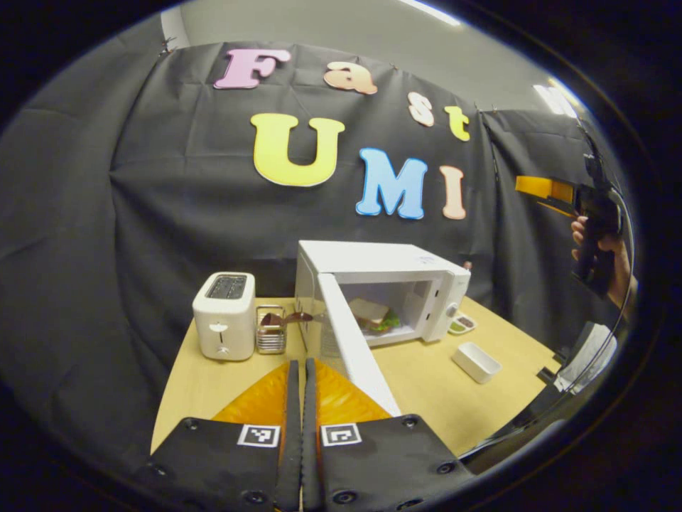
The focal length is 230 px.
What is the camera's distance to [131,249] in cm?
54.6

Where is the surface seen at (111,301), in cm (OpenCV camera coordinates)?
(-76.4, 18.0, 45.7)

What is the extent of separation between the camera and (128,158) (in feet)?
1.475

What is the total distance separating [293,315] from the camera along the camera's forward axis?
1.601 ft

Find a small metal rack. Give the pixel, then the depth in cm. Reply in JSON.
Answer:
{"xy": [271, 331], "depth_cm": 52.0}

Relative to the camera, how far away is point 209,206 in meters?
0.643

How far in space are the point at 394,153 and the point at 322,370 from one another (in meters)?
1.012

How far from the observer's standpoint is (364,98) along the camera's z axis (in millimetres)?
781

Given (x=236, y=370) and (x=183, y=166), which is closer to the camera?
(x=236, y=370)

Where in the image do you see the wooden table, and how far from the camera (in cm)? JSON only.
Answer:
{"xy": [199, 387], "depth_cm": 33.4}

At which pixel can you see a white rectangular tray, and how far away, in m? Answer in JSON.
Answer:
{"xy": [476, 361], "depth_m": 0.514}

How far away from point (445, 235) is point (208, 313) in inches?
44.70

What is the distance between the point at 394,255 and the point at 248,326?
44.6cm

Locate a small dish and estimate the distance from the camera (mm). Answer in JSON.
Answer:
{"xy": [463, 324], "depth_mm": 770}

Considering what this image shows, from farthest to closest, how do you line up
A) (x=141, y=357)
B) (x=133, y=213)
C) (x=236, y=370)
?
(x=141, y=357), (x=133, y=213), (x=236, y=370)

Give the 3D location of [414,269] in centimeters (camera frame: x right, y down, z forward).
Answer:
(18.5, 3.6, 54.8)

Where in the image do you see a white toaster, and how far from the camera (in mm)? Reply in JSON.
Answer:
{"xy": [225, 315], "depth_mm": 407}

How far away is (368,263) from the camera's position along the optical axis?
0.551m

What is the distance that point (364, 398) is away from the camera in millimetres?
93

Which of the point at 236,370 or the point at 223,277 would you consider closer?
the point at 236,370

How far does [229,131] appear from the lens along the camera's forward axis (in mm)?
611

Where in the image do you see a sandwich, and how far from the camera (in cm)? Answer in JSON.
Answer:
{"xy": [373, 315], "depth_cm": 65.9}

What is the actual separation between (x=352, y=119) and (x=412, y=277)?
757mm
